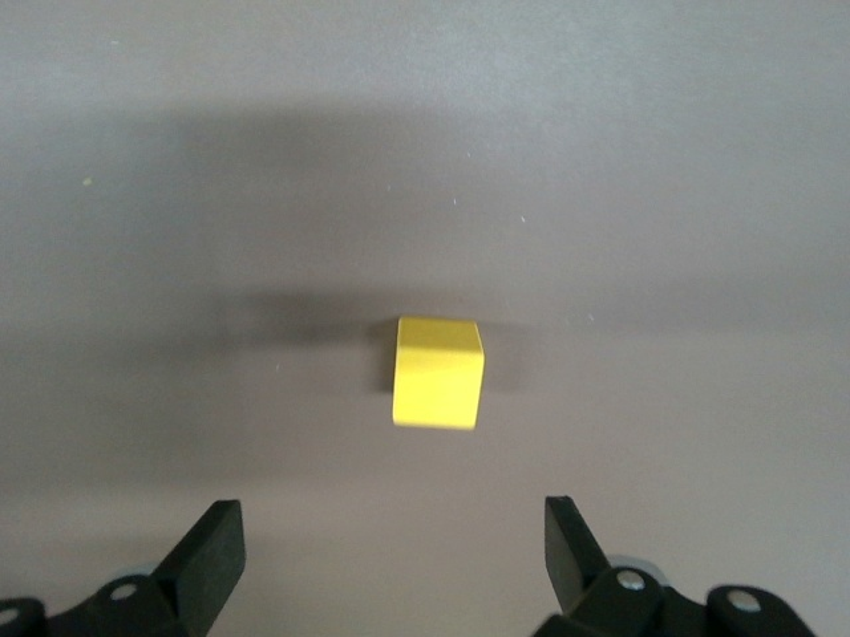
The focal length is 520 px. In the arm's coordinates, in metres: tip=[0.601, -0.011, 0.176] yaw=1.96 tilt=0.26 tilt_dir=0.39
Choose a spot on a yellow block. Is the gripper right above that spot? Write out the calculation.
Yellow block: pixel (438, 351)
Spot straight below the gripper: (407, 308)
Gap right in the image ≈ 0.019 m
Gap up in the image ≈ -0.010 m
Image right, in the arm's axes = (cos(yaw), sin(yaw)) = (cos(1.96), sin(1.96)) = (-0.379, 0.925)
Image up, in the arm's axes = (-sin(yaw), cos(yaw)) = (-0.925, -0.379)
Move = gap right * image right + gap up * image up = 0.019 * (-0.379, 0.925) + (-0.010) * (-0.925, -0.379) = (0.002, 0.021) m
New position = tip + move = (0.601, -0.011) + (0.002, 0.021) = (0.603, 0.010) m
Length of the move = sqrt(0.002^2 + 0.021^2) = 0.021 m
Lined up (within 0.02 m)? 0.021 >= 0.02, so no
